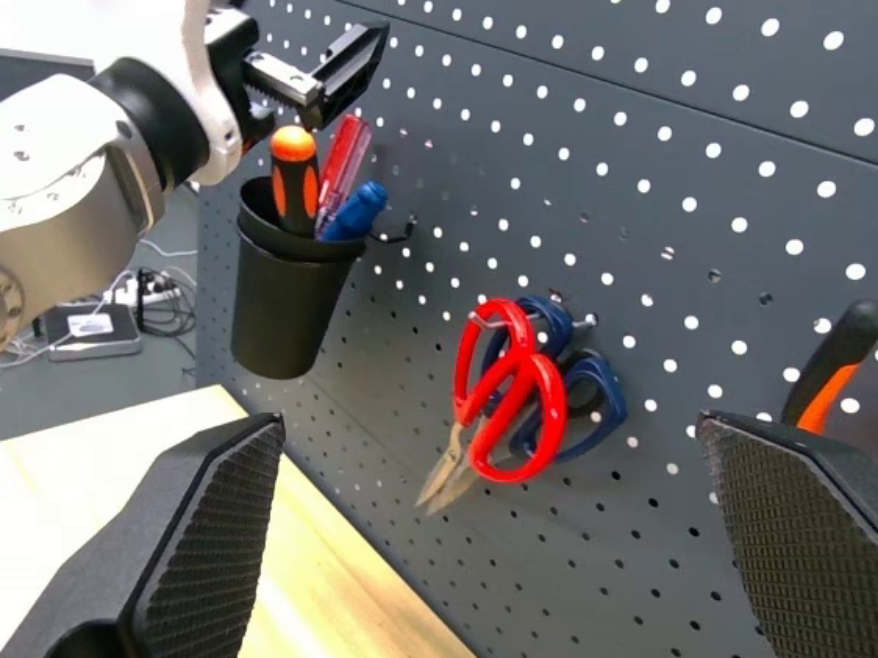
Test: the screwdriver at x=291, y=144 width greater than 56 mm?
Nope
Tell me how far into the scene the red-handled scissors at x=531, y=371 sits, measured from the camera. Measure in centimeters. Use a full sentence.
From the lens, the red-handled scissors at x=531, y=371 is about 31.0 cm away.
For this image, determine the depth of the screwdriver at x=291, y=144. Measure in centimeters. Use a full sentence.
In this image, the depth of the screwdriver at x=291, y=144 is roughly 32.3 cm.
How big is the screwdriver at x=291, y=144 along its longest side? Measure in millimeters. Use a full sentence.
The estimate for the length of the screwdriver at x=291, y=144 is 64 mm.
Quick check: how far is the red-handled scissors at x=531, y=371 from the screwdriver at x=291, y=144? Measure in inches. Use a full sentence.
The vector from the red-handled scissors at x=531, y=371 to the screwdriver at x=291, y=144 has a length of 6.8 in.
